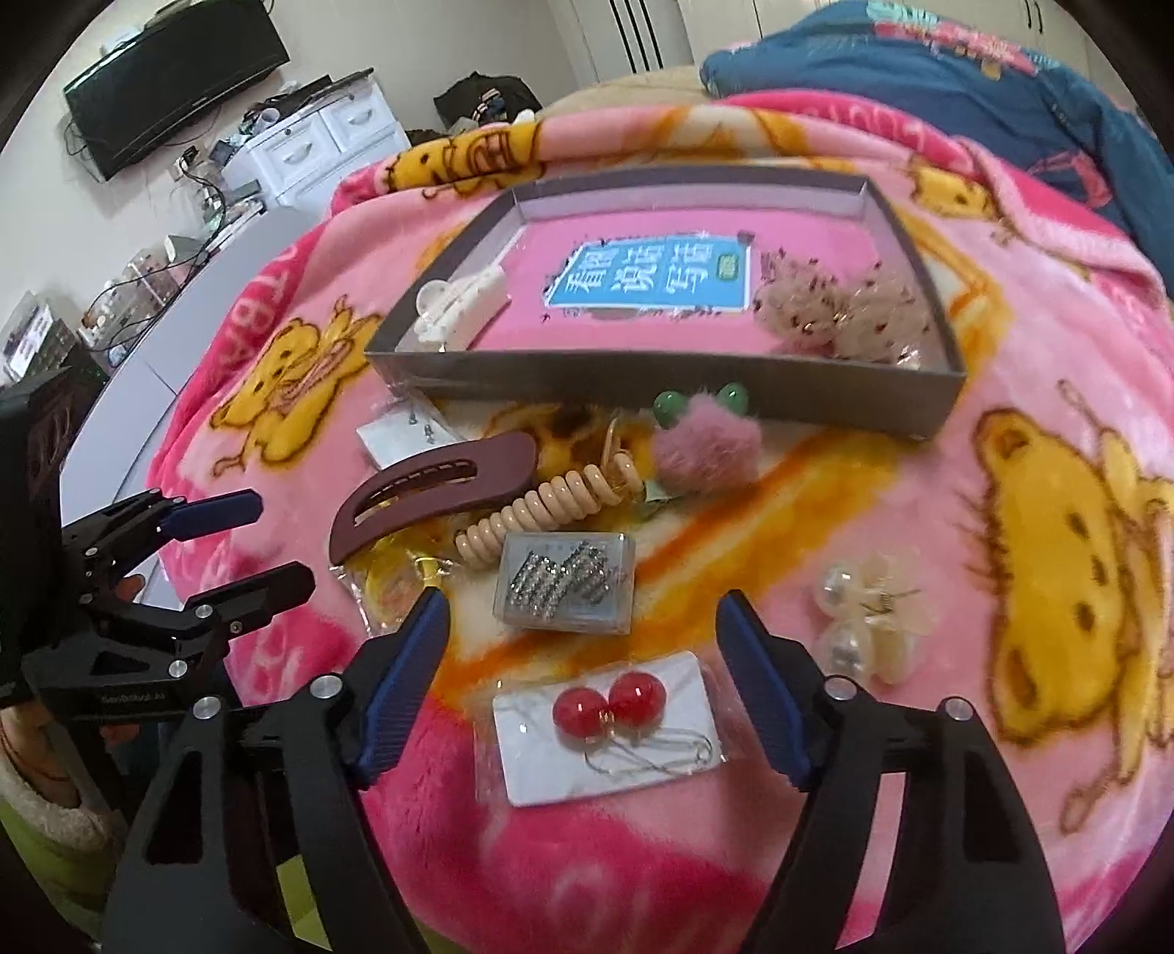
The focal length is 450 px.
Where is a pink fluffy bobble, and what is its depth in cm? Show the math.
Position in the image: (705, 448)
Edges: (651, 448), (762, 440)
Size in pixels = sqrt((762 - 651)^2 + (448 - 440)^2) = 111 px
Actual size ≈ 4.1 cm
Depth = focal length * actual size / size in pixels = 450 * 4.1 / 111 = 16.6 cm
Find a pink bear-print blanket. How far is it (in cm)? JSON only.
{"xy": [918, 470], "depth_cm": 15.2}
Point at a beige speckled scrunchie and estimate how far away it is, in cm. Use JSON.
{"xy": [844, 309], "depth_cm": 16.9}
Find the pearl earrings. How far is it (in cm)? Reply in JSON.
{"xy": [866, 624], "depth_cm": 10.8}
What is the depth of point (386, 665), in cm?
8.1
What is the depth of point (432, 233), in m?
0.41
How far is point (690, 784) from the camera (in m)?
0.12
